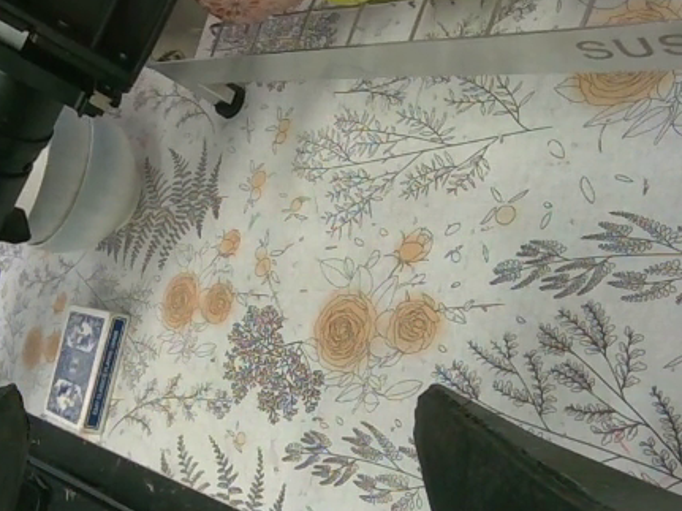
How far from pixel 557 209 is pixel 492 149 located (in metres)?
0.046

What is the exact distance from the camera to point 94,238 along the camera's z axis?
494 mm

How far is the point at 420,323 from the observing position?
0.330m

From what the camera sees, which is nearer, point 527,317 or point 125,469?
point 527,317

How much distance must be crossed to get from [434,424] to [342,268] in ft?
0.774

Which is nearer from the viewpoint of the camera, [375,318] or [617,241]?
[617,241]

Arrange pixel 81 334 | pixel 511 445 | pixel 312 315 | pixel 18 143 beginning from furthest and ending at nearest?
pixel 81 334, pixel 312 315, pixel 18 143, pixel 511 445

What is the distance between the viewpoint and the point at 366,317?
35.1cm

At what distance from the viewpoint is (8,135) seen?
0.322m

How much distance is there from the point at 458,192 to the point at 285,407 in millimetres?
142

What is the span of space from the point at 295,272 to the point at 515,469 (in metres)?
0.297

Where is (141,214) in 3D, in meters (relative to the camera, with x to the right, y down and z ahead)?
(-0.154, -0.032, 0.515)

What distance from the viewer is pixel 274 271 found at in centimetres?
40.3

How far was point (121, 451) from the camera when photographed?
451mm

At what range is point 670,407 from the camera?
25.6 centimetres

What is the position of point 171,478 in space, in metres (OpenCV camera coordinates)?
(-0.106, 0.140, 0.411)

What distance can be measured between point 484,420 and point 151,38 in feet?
0.855

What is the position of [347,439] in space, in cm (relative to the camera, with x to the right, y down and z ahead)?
(0.3, 9.1, 33.7)

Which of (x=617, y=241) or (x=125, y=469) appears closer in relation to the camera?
(x=617, y=241)

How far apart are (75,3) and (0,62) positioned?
0.139 feet

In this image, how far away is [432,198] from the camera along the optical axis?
346mm

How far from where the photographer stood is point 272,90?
17.72 inches

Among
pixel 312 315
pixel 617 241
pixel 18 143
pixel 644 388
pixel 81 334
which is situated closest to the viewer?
pixel 644 388
